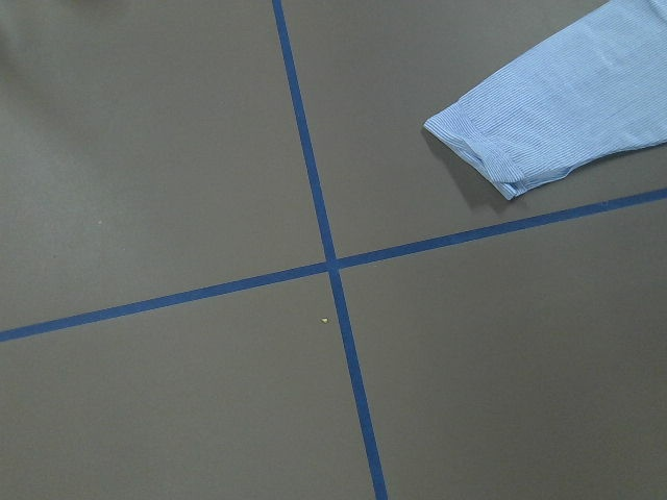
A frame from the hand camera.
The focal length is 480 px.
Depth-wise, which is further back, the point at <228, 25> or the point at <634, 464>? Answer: The point at <228, 25>
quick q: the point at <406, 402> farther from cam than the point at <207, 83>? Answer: No
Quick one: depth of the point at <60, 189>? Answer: 0.495m
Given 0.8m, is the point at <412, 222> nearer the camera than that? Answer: Yes
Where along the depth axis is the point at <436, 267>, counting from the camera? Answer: 0.454m
